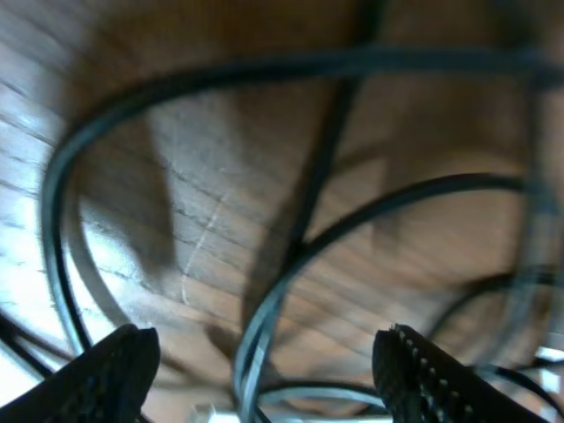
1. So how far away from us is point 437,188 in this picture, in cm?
11.4 cm.
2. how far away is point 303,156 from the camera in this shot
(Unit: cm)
Estimated at 9.7 cm.
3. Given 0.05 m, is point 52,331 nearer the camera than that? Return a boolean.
False
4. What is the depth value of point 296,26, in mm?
It's 79 mm away.
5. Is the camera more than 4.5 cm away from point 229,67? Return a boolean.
True
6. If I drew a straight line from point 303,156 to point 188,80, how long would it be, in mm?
Approximately 33 mm.
